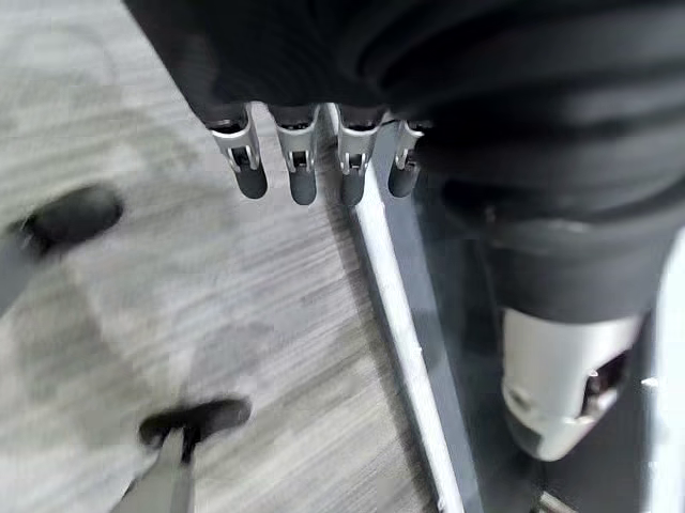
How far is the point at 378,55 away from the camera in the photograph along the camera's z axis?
6.0cm

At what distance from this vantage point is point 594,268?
5.6cm

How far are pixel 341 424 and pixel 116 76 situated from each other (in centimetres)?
74.1

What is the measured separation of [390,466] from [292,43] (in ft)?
3.071

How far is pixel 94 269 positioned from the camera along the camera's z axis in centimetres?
49.5

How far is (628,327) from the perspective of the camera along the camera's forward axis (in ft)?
0.200

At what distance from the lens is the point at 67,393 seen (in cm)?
50.3

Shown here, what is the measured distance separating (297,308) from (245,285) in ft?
0.357

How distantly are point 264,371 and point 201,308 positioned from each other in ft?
0.561

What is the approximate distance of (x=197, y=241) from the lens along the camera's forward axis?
551 mm

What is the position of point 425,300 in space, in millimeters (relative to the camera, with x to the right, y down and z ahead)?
(134, 45, 598)

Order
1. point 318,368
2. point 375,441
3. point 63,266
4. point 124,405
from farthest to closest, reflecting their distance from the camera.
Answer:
point 375,441, point 318,368, point 124,405, point 63,266

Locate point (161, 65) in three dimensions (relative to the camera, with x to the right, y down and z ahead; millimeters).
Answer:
(-280, -311, 497)

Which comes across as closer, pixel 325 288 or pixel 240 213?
pixel 240 213

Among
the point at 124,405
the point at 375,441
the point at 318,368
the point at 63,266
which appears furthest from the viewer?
the point at 375,441

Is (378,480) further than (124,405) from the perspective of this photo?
Yes

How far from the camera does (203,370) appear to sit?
587 mm

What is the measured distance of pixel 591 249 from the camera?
0.179ft

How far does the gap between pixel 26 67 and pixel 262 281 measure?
1.394 feet

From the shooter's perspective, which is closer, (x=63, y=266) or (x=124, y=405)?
(x=63, y=266)

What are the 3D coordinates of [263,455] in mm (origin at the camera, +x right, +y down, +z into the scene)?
(-171, 358, 667)

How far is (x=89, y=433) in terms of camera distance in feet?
1.715

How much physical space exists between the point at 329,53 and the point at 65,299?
589 millimetres
